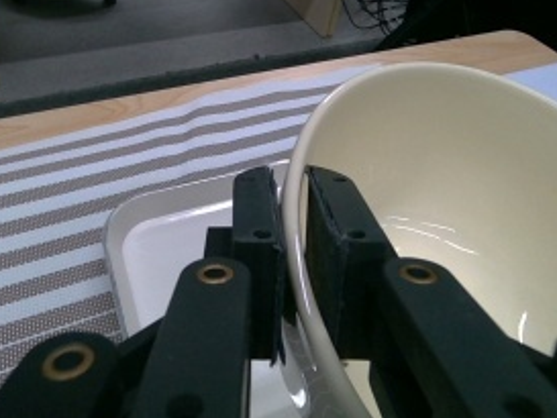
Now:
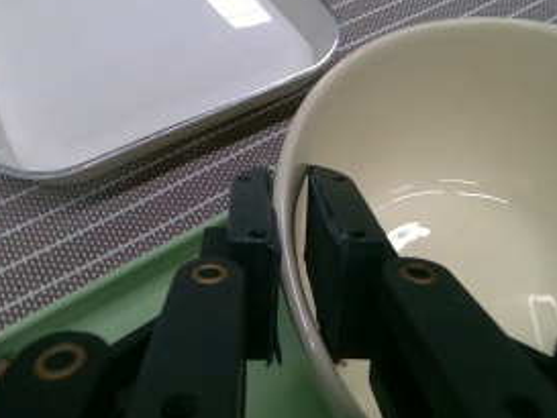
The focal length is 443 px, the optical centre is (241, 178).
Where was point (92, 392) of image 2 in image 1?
on the gripper
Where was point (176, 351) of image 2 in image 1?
on the gripper
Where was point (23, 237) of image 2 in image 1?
out of view
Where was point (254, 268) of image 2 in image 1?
on the gripper
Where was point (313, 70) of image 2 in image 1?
hidden
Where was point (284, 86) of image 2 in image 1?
hidden
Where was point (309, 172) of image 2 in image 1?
on the gripper
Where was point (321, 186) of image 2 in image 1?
on the gripper
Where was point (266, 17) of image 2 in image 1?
hidden
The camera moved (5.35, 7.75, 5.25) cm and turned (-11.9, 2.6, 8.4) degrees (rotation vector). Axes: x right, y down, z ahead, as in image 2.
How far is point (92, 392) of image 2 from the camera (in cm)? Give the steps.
Match in image 1: it moves with the camera, so can't triangulate
Depth by eye ≈ 5.2 cm
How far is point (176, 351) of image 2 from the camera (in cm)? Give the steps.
Match in image 1: it moves with the camera, so can't triangulate
Depth by eye ≈ 5.4 cm
